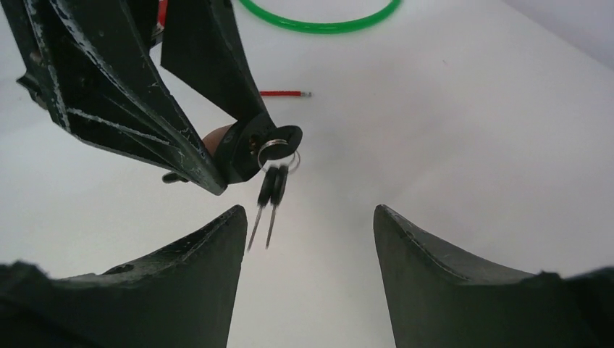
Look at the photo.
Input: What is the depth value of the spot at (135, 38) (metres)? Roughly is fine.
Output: 0.11 metres
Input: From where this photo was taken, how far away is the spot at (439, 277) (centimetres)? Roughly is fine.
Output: 7 centimetres
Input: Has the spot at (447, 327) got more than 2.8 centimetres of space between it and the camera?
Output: Yes
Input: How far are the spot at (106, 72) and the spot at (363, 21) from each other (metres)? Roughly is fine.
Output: 0.39 metres
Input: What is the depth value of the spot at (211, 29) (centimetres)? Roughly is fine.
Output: 16 centimetres
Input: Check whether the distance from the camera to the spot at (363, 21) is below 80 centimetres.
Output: Yes
